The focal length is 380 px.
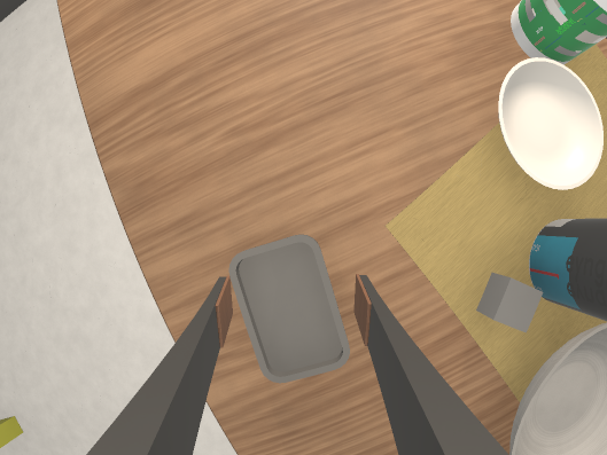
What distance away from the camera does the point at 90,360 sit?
1065 millimetres

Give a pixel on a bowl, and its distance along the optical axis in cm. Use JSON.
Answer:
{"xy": [551, 123], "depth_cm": 25.1}

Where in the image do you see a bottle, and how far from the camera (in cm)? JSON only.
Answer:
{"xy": [584, 0], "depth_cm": 16.5}

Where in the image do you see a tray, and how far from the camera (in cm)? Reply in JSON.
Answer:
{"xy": [289, 308], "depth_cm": 26.2}

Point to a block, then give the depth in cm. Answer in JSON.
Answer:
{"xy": [510, 301], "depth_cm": 22.8}

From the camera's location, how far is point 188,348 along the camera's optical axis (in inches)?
3.50

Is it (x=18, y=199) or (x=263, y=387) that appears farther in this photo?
(x=18, y=199)

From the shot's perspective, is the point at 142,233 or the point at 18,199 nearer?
the point at 142,233

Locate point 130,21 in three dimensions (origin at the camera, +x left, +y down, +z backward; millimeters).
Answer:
(147, -176, -267)

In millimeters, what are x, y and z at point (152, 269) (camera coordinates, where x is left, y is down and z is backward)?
(113, 32, -269)

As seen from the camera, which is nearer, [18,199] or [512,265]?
[512,265]

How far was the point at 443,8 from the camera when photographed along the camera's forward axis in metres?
0.26

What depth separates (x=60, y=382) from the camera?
1072 millimetres

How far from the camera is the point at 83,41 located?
0.27 meters

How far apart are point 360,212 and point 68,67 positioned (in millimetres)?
1286

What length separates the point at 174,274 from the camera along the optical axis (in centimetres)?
26.8

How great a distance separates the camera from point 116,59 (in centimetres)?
26.8

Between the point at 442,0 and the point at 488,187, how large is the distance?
0.514 ft

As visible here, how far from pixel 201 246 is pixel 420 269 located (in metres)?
0.16

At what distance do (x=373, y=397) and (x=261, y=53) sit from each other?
27.2cm

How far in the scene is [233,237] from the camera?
0.27 m

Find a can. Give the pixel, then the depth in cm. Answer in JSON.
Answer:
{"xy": [601, 268], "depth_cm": 16.8}
